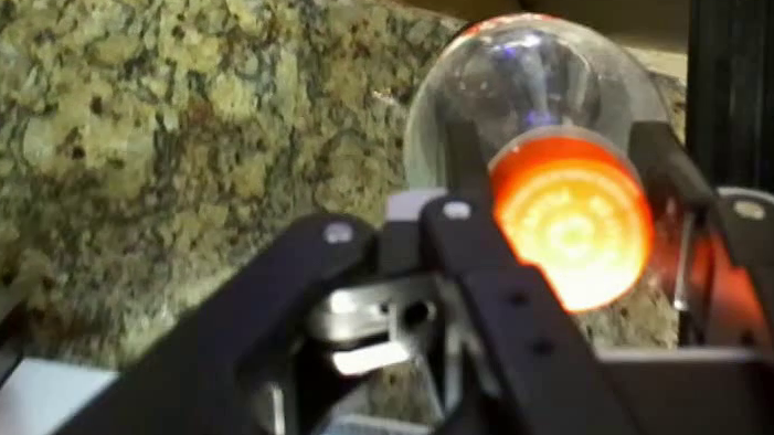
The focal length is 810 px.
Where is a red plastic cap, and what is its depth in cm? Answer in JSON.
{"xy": [575, 230], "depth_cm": 15.0}
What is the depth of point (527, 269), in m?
0.10
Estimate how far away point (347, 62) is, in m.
0.44
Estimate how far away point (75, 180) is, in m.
0.42
